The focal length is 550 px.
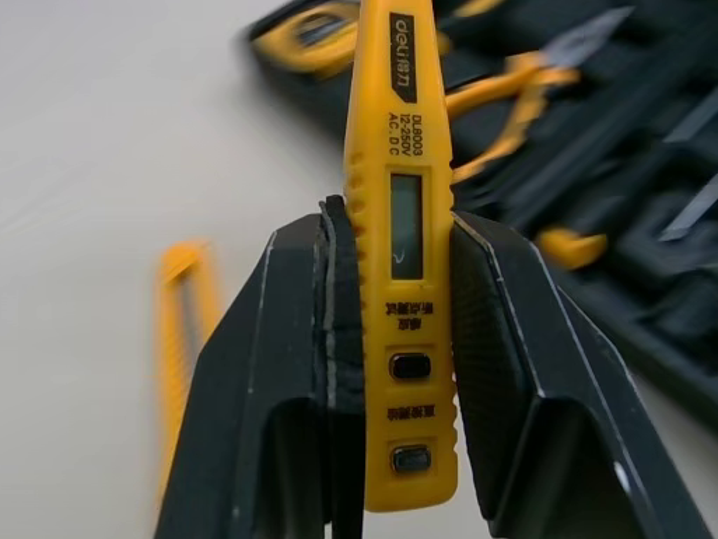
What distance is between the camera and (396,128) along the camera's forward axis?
0.089 meters

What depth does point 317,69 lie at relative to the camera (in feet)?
0.971

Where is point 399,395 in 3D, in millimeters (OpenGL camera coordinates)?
(6, -19, -82)

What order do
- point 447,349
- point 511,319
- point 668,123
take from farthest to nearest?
point 668,123, point 447,349, point 511,319

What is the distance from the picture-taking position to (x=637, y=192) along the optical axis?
9.87 inches

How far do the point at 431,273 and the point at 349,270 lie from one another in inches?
0.67

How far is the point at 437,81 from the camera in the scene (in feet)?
0.310

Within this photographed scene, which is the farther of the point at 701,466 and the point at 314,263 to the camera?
the point at 701,466

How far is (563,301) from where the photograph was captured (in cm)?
6.6

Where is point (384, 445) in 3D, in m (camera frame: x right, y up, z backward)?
(0.004, -0.026, -0.082)

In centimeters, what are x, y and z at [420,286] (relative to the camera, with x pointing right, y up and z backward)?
(0.9, -0.3, -8.4)

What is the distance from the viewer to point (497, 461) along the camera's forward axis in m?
0.065

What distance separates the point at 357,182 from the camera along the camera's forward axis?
8.7 centimetres

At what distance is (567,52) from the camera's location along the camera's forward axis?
0.947ft

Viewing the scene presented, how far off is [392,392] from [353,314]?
0.068 ft

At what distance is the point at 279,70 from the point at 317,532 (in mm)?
285

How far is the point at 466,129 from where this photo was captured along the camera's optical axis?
273mm

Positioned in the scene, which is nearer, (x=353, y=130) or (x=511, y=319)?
(x=511, y=319)

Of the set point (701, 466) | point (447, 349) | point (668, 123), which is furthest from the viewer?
point (668, 123)

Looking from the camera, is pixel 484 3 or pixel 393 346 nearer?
pixel 393 346

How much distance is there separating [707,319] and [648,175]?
74 mm

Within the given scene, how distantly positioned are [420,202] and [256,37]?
0.270 m

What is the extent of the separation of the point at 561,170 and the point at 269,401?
228 mm
